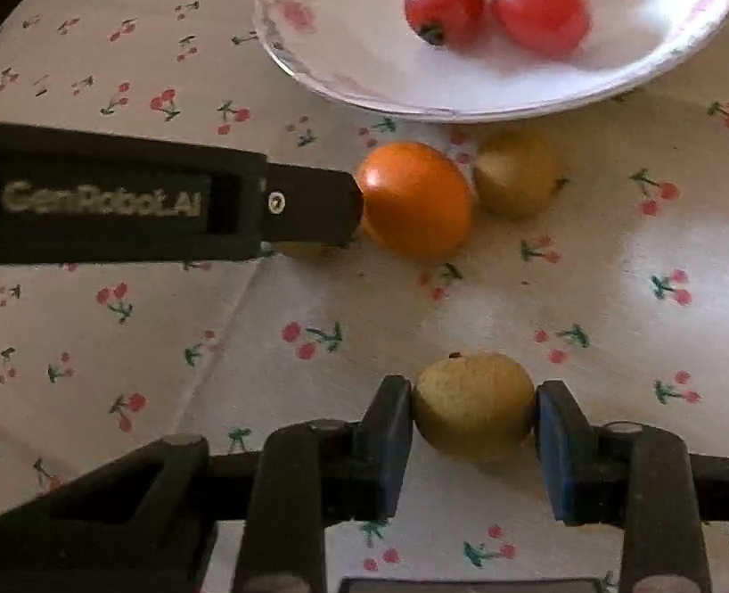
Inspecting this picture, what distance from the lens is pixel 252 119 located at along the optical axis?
25.0 cm

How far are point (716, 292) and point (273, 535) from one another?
0.152 meters

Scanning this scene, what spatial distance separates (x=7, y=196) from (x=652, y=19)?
21.5 centimetres

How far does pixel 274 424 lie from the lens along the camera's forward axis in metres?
0.195

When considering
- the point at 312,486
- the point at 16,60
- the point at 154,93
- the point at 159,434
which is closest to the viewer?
the point at 312,486

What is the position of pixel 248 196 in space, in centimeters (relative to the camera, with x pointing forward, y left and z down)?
(11.6, 2.1, -1.7)

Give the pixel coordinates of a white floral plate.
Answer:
(676, 22)

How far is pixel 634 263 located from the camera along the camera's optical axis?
18.3 centimetres

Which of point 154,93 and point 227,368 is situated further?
point 154,93

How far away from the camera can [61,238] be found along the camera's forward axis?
0.090 m

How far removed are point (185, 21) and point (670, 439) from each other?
28.1cm

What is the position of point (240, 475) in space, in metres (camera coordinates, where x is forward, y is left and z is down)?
(0.092, 0.018, 0.026)

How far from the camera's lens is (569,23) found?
0.198 metres

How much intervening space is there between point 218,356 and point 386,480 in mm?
120

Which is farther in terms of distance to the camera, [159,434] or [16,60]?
[16,60]

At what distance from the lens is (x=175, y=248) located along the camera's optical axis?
0.107 metres

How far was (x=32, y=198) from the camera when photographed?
84 mm

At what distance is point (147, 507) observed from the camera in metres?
0.075
